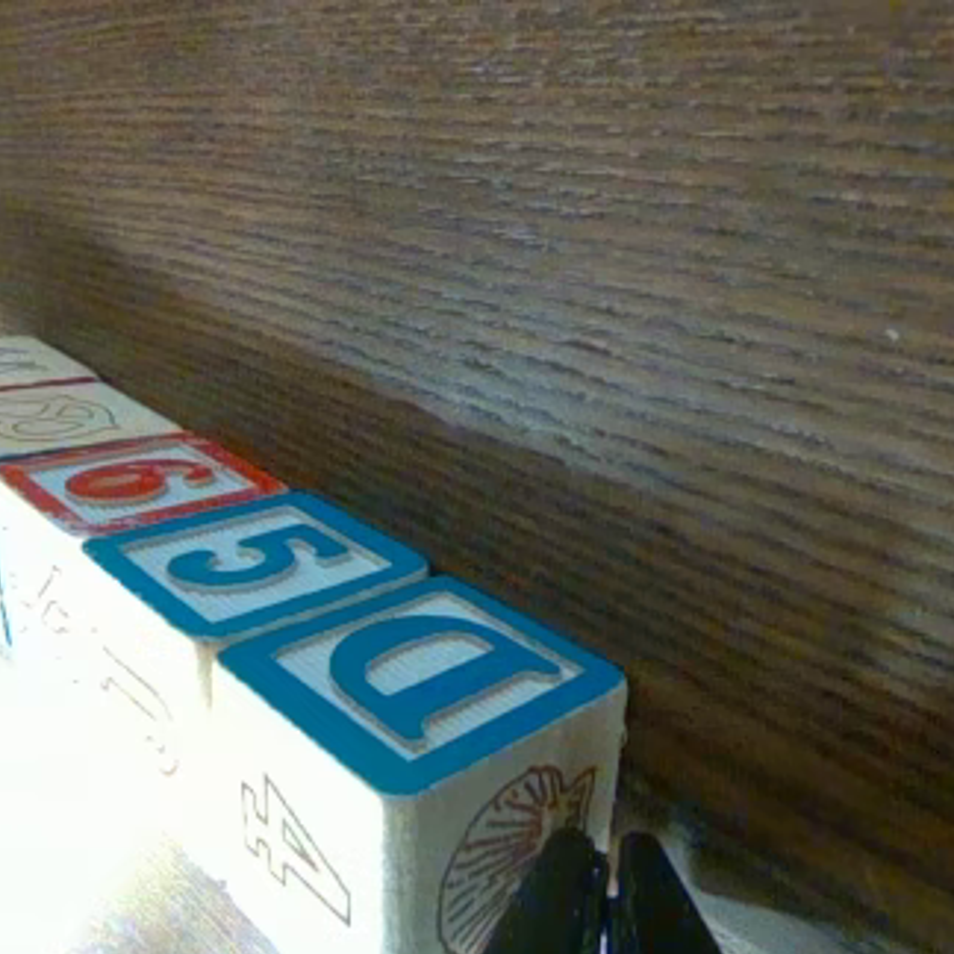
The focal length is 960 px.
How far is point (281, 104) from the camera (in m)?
0.114
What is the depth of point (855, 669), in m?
0.079
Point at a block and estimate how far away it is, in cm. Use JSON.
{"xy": [419, 719], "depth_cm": 8.5}
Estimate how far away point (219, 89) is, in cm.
12.2
